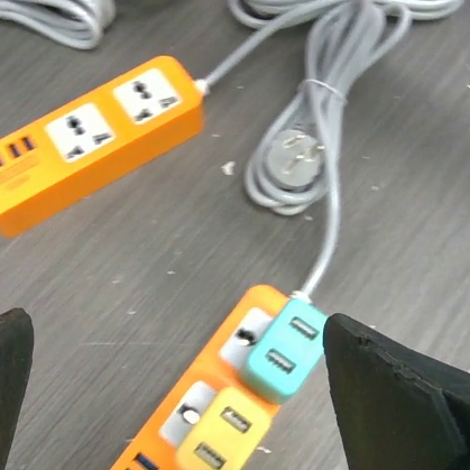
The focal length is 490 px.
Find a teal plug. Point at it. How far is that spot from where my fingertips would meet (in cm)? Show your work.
Where the fingertips would meet: pixel (176, 323), depth ≈ 14.9 cm
Teal plug: pixel (284, 351), depth ≈ 20.6 cm
Forward = object depth − fingertip depth = 20.6 − 14.9 = 5.7 cm
Right of the fingertips ≈ 4.5 cm
Down from the fingertips ≈ 1.9 cm
Distance = √(forward² + right² + down²) = √(5.7² + 4.5² + 1.9²) = 7.5 cm
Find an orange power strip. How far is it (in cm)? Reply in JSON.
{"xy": [158, 464], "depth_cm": 23.2}
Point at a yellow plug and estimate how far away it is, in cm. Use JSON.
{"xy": [224, 435], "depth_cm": 19.5}
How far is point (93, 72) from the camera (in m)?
0.359
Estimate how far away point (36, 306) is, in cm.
29.9
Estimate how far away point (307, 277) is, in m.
0.296
